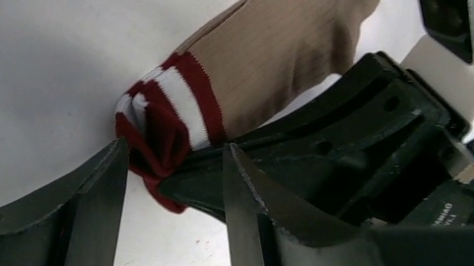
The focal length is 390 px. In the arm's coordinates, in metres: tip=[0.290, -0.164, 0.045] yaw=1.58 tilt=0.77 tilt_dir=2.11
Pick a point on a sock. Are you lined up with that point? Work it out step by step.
Sock: at (275, 44)
Going straight down, the gripper lands at: (133, 117)
Offset right in the image ≈ 0.091 m
Offset up in the image ≈ 0.013 m
Image right, in the arm's axes = (cos(yaw), sin(yaw)) = (cos(1.58), sin(1.58)) = (-0.009, 1.000)
Image up, in the arm's axes = (-sin(yaw), cos(yaw)) = (-1.000, -0.009)
Move = offset right × image right + offset up × image up = 0.091 × (-0.009, 1.000) + 0.013 × (-1.000, -0.009) = (-0.014, 0.091) m
New position = tip + move = (0.290, -0.164) + (-0.014, 0.091) = (0.276, -0.073) m
Distance to move = √((-0.014)² + 0.091²) = 0.092 m
Lined up (within 0.02 m)? 0.092 ≥ 0.02, so no
